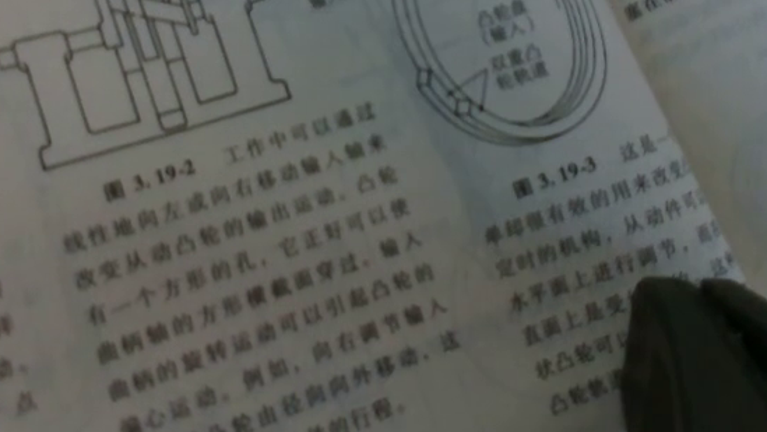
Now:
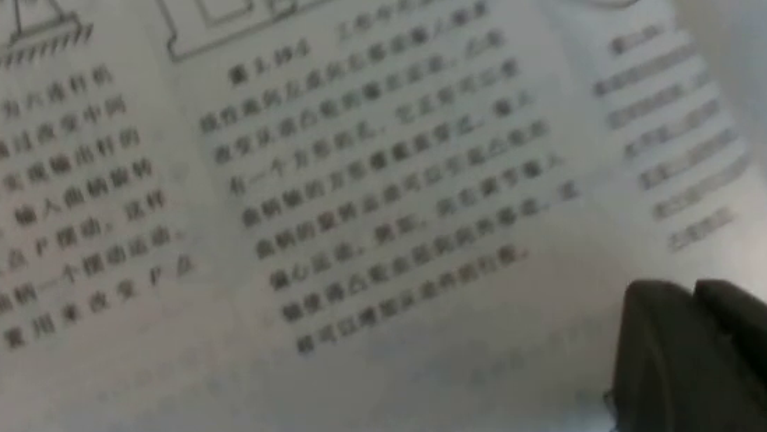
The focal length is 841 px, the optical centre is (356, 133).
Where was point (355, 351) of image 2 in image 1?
out of view
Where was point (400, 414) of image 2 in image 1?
out of view
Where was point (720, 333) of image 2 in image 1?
on the gripper
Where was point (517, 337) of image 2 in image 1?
out of view
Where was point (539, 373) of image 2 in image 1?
out of view
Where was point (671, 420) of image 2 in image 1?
on the gripper
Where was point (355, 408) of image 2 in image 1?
out of view
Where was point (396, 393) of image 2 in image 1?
out of view
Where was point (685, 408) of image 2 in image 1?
on the gripper
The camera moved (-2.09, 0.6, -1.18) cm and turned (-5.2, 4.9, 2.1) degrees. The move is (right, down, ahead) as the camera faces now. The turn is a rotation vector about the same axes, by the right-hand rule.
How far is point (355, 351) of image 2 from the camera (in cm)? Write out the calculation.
In image 1: out of view, so can't triangulate
Depth by eye ≈ 13.0 cm
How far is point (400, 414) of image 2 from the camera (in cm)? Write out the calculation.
In image 1: out of view, so can't triangulate
Depth by eye ≈ 12.9 cm
